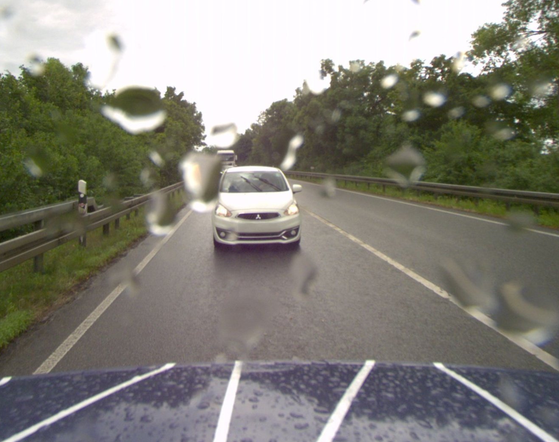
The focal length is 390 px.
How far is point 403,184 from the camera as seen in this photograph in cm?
1691

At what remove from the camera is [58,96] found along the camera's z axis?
51.4ft

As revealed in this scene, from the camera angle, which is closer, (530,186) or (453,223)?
(453,223)

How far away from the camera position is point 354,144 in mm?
34887

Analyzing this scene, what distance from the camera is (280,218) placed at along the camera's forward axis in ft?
24.5

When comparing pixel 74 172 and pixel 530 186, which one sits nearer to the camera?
pixel 74 172

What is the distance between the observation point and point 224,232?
660 centimetres

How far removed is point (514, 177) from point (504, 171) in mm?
2147

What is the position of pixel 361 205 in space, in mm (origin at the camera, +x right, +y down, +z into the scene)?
(2897, -657, 14784)

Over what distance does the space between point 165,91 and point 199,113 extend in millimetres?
13782

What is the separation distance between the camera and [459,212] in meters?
12.5

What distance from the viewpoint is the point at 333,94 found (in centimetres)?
3181

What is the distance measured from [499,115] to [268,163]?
53.4 metres

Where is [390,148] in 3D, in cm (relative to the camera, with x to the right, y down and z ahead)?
(726, -495, 2650)

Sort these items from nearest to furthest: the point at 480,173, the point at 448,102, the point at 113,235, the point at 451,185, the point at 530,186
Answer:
the point at 113,235
the point at 530,186
the point at 480,173
the point at 451,185
the point at 448,102

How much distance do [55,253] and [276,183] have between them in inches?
211

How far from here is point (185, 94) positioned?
153ft

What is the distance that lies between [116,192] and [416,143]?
16637mm

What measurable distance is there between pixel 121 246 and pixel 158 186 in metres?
14.3

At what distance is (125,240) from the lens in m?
8.23

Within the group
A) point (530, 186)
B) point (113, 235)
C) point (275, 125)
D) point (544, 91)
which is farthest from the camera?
point (275, 125)

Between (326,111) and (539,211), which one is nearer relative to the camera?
(539,211)

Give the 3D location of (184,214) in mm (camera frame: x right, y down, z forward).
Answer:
(-3328, -261, 13138)
